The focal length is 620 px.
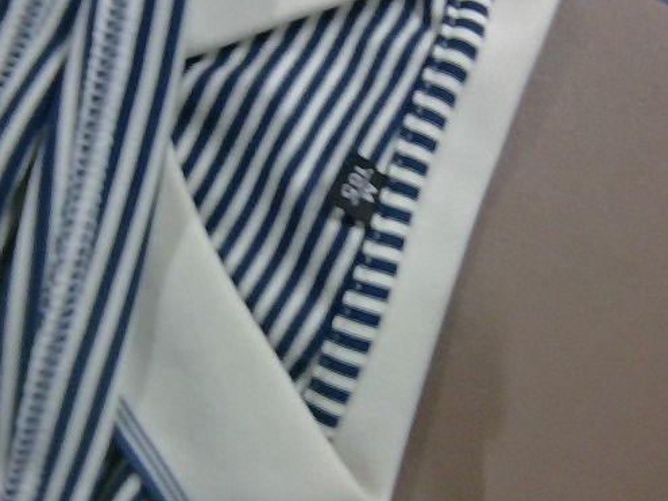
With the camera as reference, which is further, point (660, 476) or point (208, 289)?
point (660, 476)

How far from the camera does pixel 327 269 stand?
0.156 m

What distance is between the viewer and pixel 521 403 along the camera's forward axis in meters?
0.177

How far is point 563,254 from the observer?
0.594 ft

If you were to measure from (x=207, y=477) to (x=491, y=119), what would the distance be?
116 mm

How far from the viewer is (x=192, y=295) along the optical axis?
147 millimetres

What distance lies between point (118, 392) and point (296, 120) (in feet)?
0.256

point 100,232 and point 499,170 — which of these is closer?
point 100,232

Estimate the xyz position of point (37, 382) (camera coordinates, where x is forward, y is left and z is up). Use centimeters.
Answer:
(13.6, 6.6, -2.9)

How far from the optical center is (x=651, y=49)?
0.624 ft

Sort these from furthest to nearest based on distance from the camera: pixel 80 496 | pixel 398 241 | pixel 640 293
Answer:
pixel 640 293 > pixel 398 241 > pixel 80 496

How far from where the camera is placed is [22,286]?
136mm

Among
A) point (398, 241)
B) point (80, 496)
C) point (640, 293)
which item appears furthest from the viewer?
point (640, 293)

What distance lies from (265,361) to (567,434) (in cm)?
9.1

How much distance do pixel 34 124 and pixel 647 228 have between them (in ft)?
0.556

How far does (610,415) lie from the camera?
18.4 centimetres

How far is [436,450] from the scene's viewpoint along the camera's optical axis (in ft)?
0.558

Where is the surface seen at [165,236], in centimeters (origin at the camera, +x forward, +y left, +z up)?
(14.7, 4.0, 0.3)

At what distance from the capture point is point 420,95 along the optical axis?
0.534 feet

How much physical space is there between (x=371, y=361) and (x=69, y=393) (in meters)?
0.071

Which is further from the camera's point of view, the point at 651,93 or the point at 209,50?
the point at 651,93

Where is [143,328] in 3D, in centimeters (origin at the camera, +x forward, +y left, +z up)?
(14.4, 4.4, -1.8)

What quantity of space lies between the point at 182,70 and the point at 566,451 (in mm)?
146
